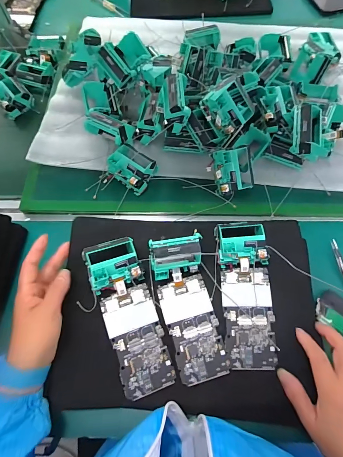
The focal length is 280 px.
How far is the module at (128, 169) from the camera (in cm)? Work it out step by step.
Edges: (108, 157), (147, 187)
Physical size ~ 8.1 cm
Apparent size = sqrt((147 - 108)**2 + (187 - 157)**2) = 49 px
Distance = focal length * physical size / apparent size = 280 * 8.1 / 49 = 46.3 cm
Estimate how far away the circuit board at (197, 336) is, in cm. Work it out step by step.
Edges: (183, 278), (213, 379)
Physical size ~ 13.9 cm
Apparent size = sqrt((213 - 183)**2 + (379 - 278)**2) = 105 px
Distance = focal length * physical size / apparent size = 280 * 13.9 / 105 = 37.1 cm
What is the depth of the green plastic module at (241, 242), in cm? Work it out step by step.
Edges: (215, 238), (265, 238)
Physical size ~ 7.2 cm
Apparent size = 265 - 215 = 50 px
Distance = focal length * physical size / apparent size = 280 * 7.2 / 50 = 40.3 cm
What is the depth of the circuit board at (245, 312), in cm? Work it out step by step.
Edges: (251, 267), (259, 370)
Physical size ~ 13.9 cm
Apparent size = sqrt((259 - 251)**2 + (370 - 267)**2) = 103 px
Distance = focal length * physical size / apparent size = 280 * 13.9 / 103 = 37.8 cm
